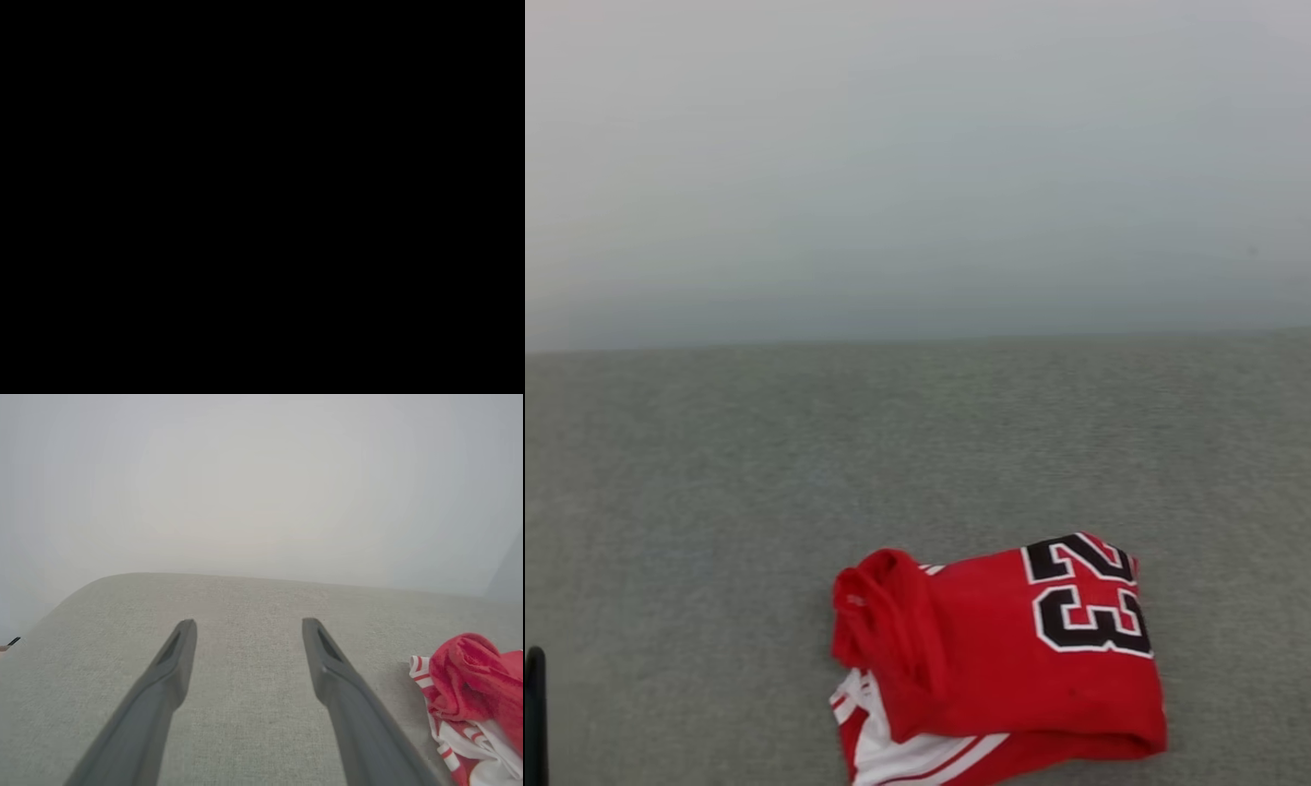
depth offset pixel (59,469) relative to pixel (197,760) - 34.6 cm
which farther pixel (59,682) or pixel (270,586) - pixel (270,586)
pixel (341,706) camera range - 7.2 cm
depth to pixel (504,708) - 19.0 cm
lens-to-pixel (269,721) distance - 23.6 cm
